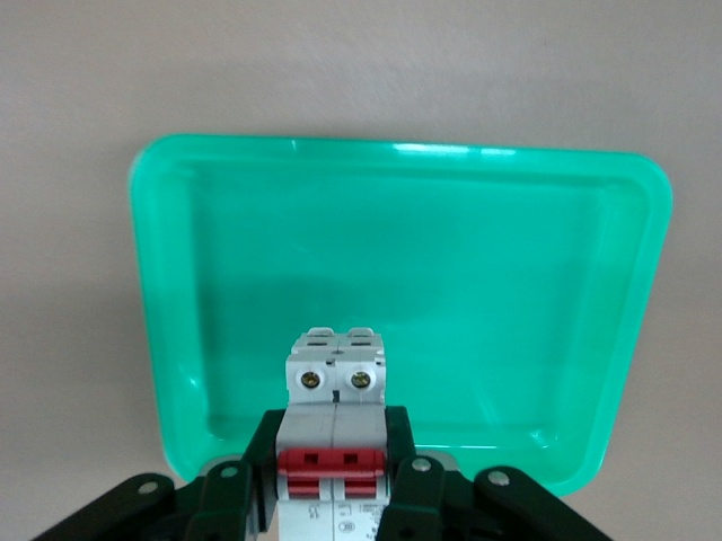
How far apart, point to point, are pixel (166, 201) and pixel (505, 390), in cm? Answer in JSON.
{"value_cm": 28.2}
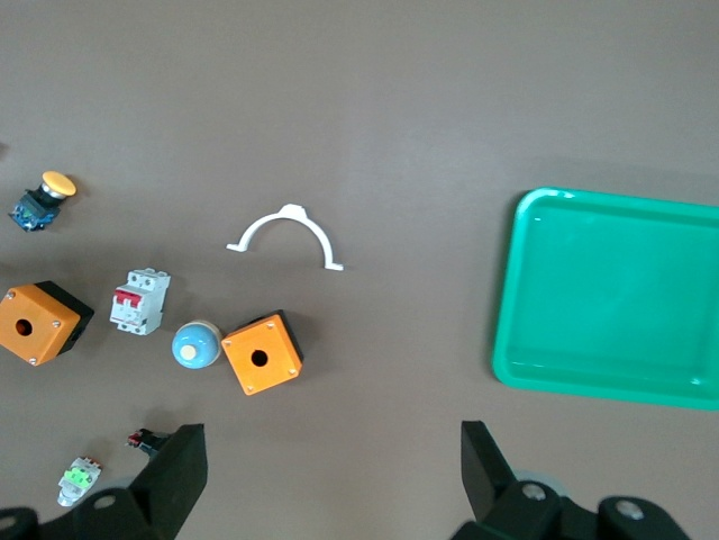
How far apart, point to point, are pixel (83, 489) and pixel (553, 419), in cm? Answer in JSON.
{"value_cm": 66.7}
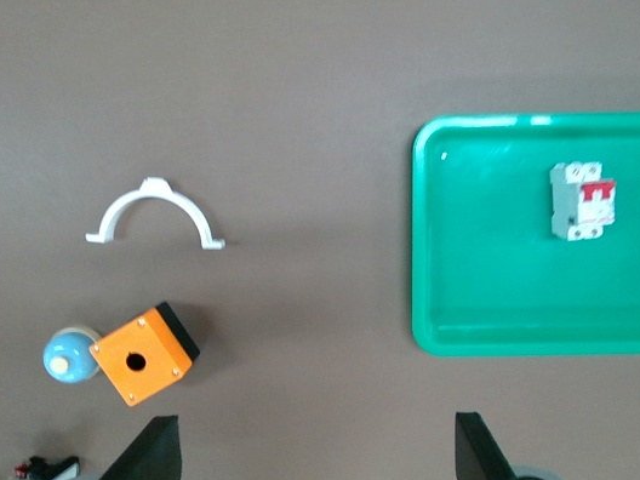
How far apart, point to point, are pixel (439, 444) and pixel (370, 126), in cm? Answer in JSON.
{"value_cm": 39.1}
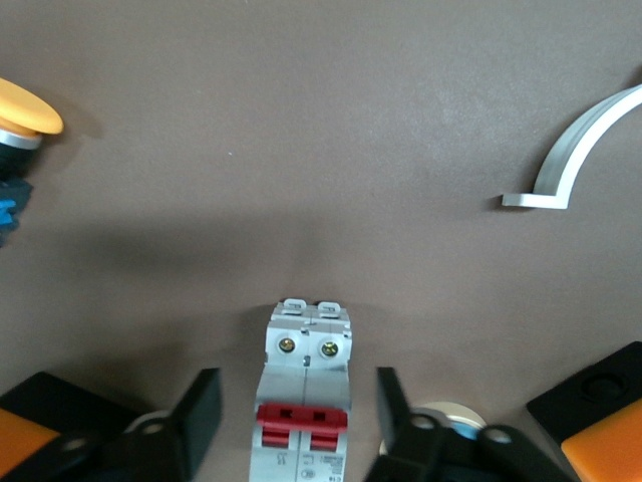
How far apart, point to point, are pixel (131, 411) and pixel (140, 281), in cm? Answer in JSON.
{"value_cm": 7.3}
